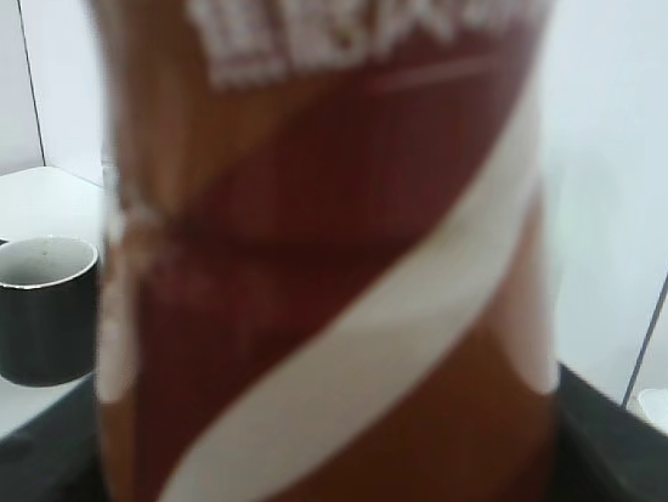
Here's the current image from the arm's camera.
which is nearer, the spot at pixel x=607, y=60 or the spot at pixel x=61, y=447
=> spot at pixel x=61, y=447
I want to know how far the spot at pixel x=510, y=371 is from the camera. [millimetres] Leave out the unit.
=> 92
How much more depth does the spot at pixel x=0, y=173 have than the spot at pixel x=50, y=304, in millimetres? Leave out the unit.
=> 405
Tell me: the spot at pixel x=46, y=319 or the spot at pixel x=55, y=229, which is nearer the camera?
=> spot at pixel x=46, y=319
